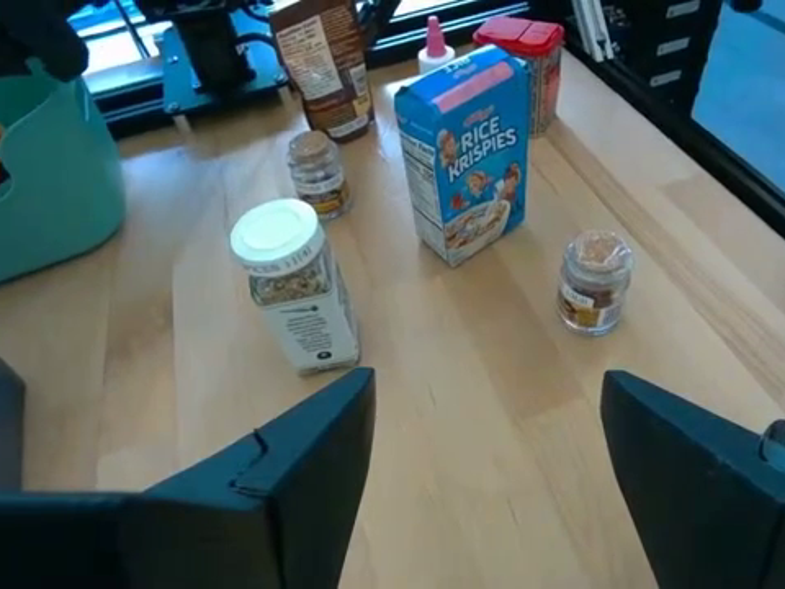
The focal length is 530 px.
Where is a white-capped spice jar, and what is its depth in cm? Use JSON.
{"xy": [290, 285], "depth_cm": 27.0}
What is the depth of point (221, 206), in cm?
45.1
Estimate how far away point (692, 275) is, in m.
0.357
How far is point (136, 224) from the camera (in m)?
0.447
